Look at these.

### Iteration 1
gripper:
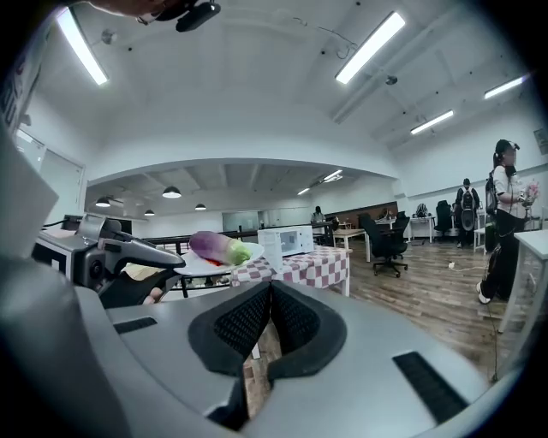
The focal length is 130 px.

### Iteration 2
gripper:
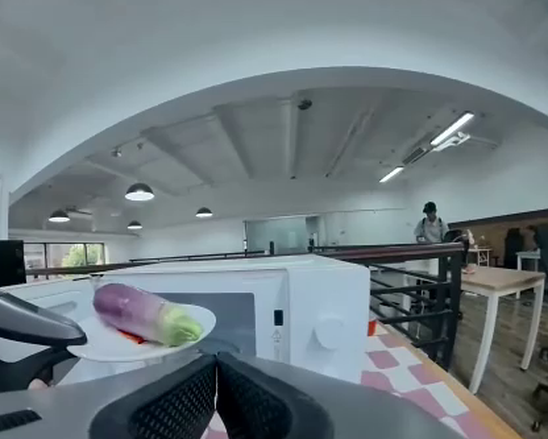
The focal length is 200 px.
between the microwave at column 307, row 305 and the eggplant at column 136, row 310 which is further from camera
the microwave
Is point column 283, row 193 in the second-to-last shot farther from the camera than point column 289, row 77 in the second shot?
yes
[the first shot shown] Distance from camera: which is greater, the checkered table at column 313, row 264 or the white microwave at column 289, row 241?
the white microwave
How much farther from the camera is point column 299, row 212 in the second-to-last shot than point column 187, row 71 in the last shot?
5.27 metres
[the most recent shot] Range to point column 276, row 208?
5.59 metres
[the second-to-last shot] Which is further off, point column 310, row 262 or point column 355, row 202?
point column 355, row 202
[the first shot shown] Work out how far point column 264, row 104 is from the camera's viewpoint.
2.10 metres
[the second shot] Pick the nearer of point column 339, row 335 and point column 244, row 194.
point column 339, row 335
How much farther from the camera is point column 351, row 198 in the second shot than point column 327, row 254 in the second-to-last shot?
4.57 metres
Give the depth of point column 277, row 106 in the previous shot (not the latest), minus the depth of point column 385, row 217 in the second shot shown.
-3.22 metres
